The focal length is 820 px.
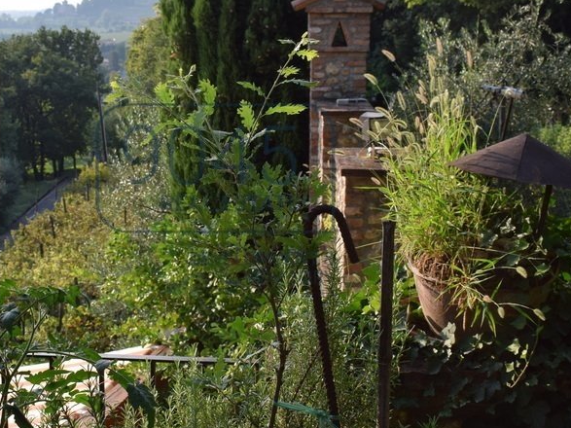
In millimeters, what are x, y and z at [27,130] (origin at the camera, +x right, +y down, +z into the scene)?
(-9782, -3150, 30208)

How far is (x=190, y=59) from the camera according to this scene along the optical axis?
909 cm

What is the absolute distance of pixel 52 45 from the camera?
32.8 metres

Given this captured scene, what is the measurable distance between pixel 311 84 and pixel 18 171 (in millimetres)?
24749

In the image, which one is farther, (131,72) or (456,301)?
(131,72)

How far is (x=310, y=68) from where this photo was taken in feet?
21.0

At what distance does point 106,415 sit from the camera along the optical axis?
2391 mm

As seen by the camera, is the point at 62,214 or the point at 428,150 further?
the point at 62,214

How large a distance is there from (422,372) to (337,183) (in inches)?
96.4

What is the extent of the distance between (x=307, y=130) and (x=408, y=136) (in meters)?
5.66

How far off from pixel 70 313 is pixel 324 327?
5.11 metres

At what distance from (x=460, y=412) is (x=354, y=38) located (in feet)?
14.2

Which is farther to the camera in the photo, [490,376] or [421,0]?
[421,0]

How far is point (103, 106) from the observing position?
4.18 meters

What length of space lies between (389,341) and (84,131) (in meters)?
30.6

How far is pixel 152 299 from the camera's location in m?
4.19

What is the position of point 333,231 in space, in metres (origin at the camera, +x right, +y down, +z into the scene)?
(0.09, 0.03, 1.67)

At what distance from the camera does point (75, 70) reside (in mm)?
31420

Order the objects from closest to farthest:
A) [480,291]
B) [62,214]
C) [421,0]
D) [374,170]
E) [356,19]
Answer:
[480,291] < [374,170] < [356,19] < [62,214] < [421,0]

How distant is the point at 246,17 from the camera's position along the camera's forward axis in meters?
8.74

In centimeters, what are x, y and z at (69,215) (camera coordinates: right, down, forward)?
(-316, 2, 1177)

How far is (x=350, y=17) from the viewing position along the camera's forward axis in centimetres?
632

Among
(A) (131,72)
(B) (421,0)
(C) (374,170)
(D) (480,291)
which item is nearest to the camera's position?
(D) (480,291)
